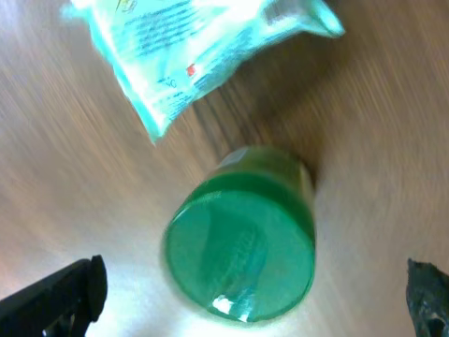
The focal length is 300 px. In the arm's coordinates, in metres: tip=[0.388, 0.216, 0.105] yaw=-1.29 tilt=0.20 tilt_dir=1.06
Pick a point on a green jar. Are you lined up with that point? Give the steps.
Green jar: at (239, 243)
Spot straight below the gripper: (259, 232)
Offset right in the image ~ -0.008 m
Offset up in the image ~ -0.006 m
Image right, in the arm's axes = (cos(yaw), sin(yaw)) = (cos(-1.29), sin(-1.29)) = (0.277, -0.961)
Image up, in the arm's axes = (-sin(yaw), cos(yaw)) = (0.961, 0.277)
Move = offset right * image right + offset up * image up = -0.008 * (0.277, -0.961) + (-0.006) * (0.961, 0.277) = (-0.008, 0.006) m
Target = tip + move = (0.388, 0.216) + (-0.008, 0.006) = (0.380, 0.222) m
Distance to move = sqrt((-0.008)**2 + 0.006**2) = 0.010 m
Lined up (within 0.02 m)? 0.010 < 0.02, so yes
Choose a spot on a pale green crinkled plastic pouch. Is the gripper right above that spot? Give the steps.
Pale green crinkled plastic pouch: at (175, 43)
Spot straight below the gripper: (259, 232)
Offset right in the image ~ -0.047 m
Offset up in the image ~ 0.077 m
Image right, in the arm's axes = (cos(yaw), sin(yaw)) = (cos(-1.29), sin(-1.29)) = (0.277, -0.961)
Image up, in the arm's axes = (-sin(yaw), cos(yaw)) = (0.961, 0.277)
Move = offset right * image right + offset up * image up = -0.047 * (0.277, -0.961) + 0.077 * (0.961, 0.277) = (0.061, 0.066) m
Target = tip + move = (0.388, 0.216) + (0.061, 0.066) = (0.449, 0.282) m
Distance to move = sqrt(0.061**2 + 0.066**2) = 0.090 m
Lined up (within 0.02 m)? 0.090 >= 0.02, so no
